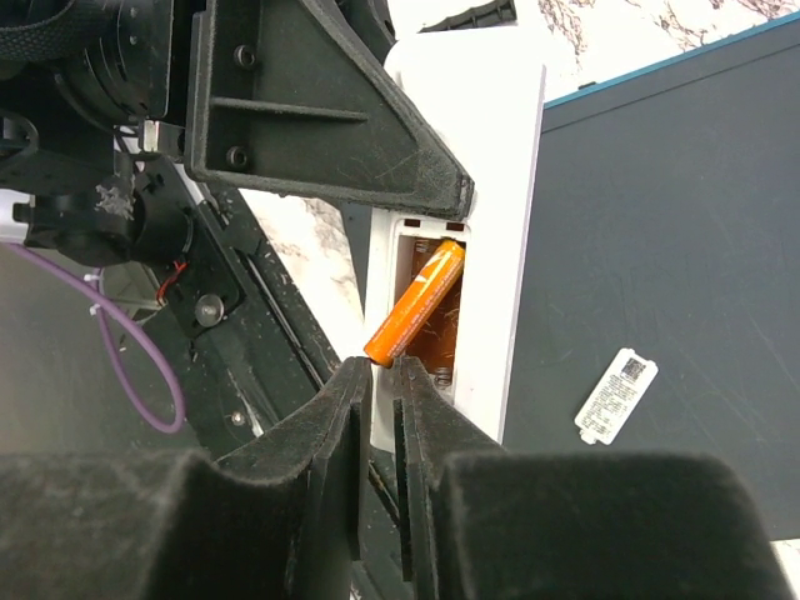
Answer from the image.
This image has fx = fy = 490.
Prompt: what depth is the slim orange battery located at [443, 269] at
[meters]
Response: around 0.142 meters

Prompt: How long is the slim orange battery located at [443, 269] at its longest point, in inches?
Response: around 1.6 inches

